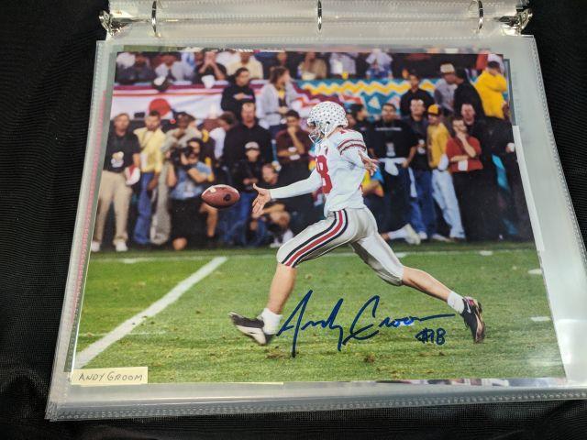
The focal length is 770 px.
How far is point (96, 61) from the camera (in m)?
0.475
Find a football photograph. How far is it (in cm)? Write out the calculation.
Pixel: (314, 219)
Endpoints: (94, 208), (537, 237)
Apparent span = sqrt((537 - 94)^2 + (237 - 208)^2) = 444 px
Physical span: about 25.4 cm
Distance = focal length * physical span / apparent span = 770 * 25.4 / 444 = 44.0 cm
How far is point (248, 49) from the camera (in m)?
0.475
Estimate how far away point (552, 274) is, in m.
0.440
